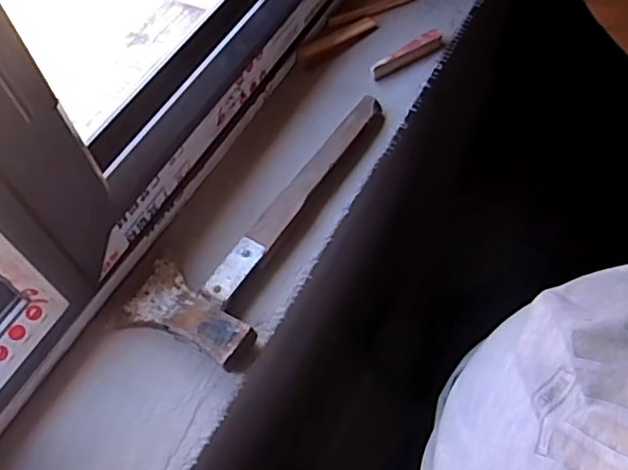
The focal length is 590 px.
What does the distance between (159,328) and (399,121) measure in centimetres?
35.4

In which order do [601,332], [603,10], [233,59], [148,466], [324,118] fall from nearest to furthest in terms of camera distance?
[601,332] → [603,10] → [148,466] → [233,59] → [324,118]

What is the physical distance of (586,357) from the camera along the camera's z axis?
0.388 meters

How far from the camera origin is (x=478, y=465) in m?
0.440

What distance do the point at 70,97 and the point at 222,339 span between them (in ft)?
1.261

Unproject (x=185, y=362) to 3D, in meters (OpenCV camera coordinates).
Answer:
(-0.118, 0.117, 0.549)

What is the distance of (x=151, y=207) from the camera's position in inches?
22.65

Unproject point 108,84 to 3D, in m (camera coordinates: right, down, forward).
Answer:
(-0.248, -0.182, 0.721)

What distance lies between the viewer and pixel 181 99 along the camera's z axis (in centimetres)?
56.7

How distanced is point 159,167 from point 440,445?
1.173ft

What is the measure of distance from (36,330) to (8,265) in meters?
0.081

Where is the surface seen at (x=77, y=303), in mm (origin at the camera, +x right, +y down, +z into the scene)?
(-210, 61, 533)

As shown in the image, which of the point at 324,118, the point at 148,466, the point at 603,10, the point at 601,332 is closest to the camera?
the point at 601,332

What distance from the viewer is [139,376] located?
1.783ft

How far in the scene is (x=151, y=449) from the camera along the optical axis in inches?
20.28

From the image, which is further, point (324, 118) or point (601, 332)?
point (324, 118)

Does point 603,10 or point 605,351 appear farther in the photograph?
point 603,10

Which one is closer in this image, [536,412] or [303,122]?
[536,412]

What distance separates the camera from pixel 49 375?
1.743ft

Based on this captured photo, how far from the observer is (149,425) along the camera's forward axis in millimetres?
525

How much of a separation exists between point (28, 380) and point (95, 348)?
5.9cm

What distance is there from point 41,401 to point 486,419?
379 millimetres

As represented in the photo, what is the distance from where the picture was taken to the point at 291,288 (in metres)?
0.577
